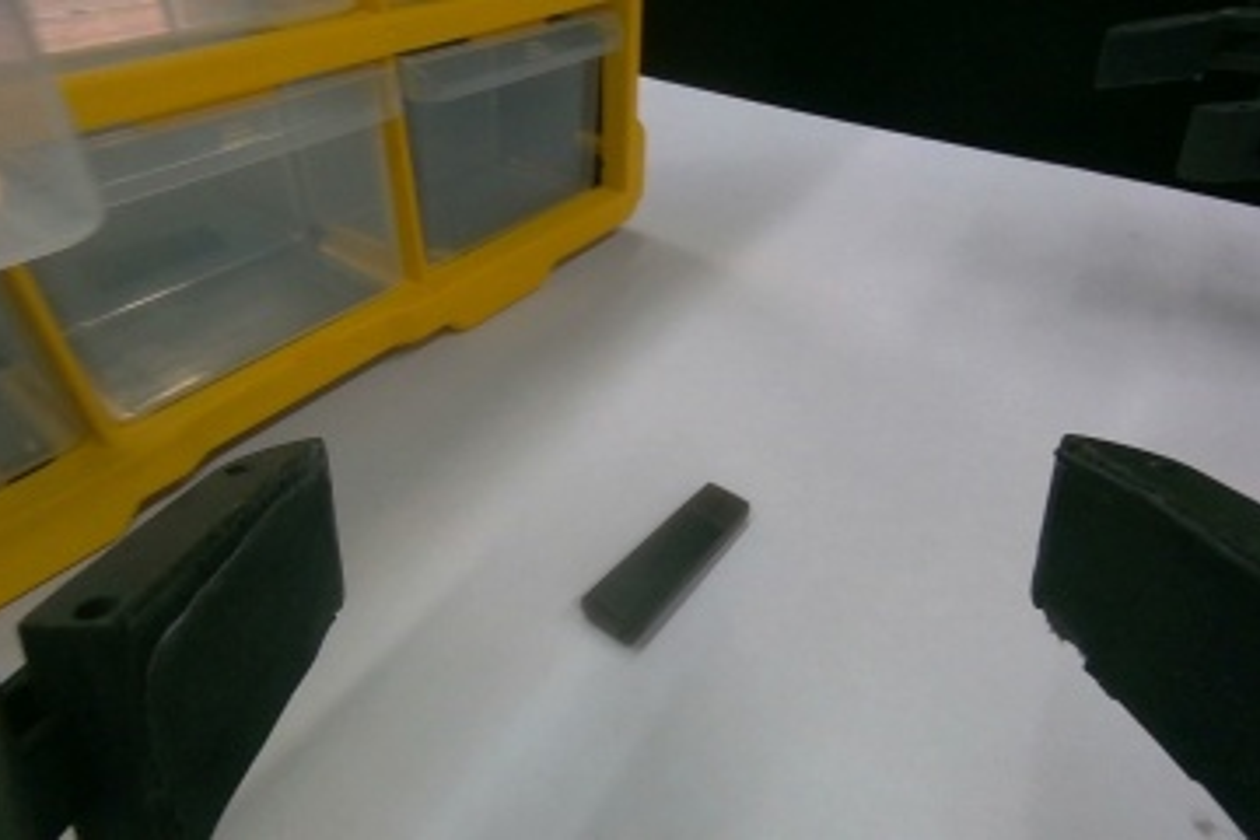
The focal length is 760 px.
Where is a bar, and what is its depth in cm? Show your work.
Pixel: (666, 565)
Edge pixels: (645, 538), (692, 585)
Size in the image = √((692 − 645)² + (585 − 538)²) = 66 px
Real size ≈ 1.9 cm
Distance = focal length × real size / size in the image = 760 × 1.9 / 66 = 21.9 cm
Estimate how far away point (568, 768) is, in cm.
17.7
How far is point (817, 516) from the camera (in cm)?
24.2
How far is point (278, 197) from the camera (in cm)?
23.8
